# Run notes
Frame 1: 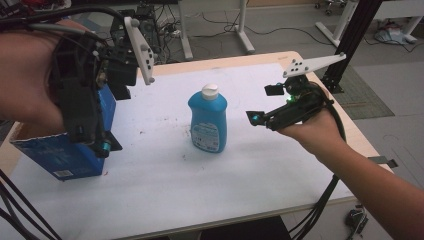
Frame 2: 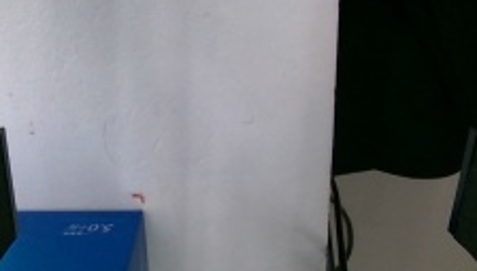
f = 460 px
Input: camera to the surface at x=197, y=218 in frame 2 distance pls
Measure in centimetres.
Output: 36.1 centimeters.
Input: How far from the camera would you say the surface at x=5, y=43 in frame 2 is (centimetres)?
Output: 30.9 centimeters.
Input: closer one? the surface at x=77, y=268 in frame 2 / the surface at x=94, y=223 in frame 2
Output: The surface at x=77, y=268 in frame 2.
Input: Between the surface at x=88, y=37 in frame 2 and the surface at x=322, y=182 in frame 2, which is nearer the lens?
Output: The surface at x=88, y=37 in frame 2.
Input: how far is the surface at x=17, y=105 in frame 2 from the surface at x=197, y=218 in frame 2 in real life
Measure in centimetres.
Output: 15.9 centimeters.
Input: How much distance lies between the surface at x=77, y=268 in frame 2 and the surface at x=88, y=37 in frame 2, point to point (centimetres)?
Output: 15.5 centimeters.
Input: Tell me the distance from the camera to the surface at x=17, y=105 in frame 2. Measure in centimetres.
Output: 32.3 centimeters.
